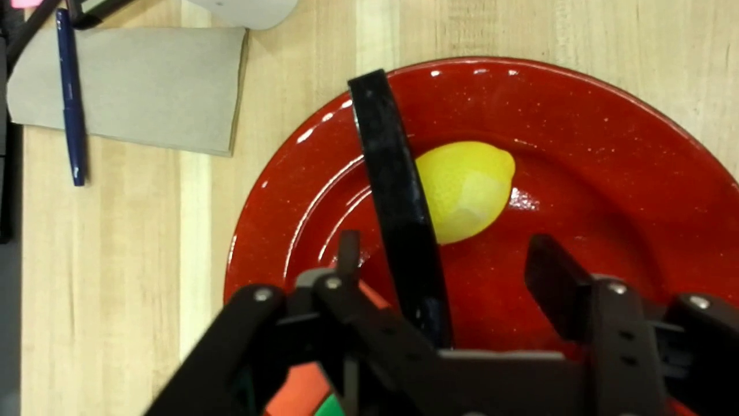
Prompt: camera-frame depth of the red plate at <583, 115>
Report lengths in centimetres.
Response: 18.6

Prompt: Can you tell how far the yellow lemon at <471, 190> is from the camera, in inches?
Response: 7.4

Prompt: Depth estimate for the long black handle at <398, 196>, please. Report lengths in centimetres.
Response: 15.7

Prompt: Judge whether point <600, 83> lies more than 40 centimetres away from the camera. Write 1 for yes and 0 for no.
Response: 0

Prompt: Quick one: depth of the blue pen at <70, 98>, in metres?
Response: 0.324

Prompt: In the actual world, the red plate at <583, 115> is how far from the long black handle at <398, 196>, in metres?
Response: 0.096

